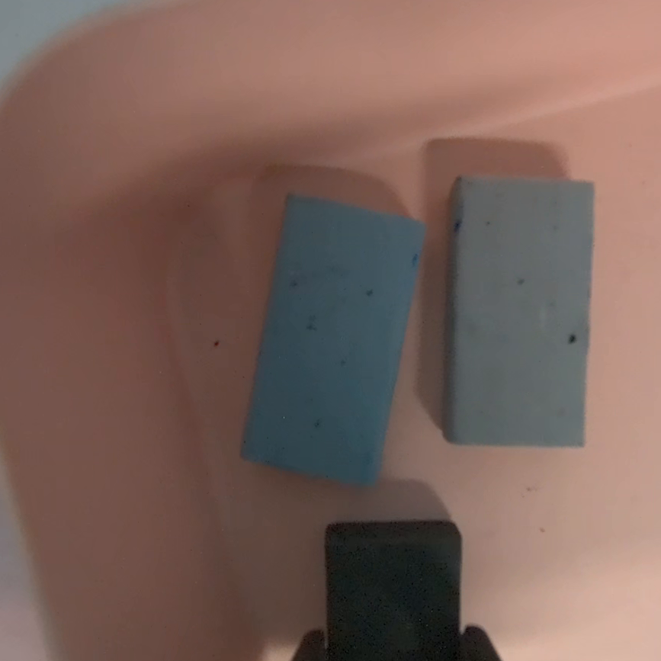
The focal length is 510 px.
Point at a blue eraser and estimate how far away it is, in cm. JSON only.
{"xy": [346, 263], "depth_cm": 8.5}
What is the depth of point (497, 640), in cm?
10.0
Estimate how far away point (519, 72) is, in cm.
8.4
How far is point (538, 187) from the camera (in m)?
0.084
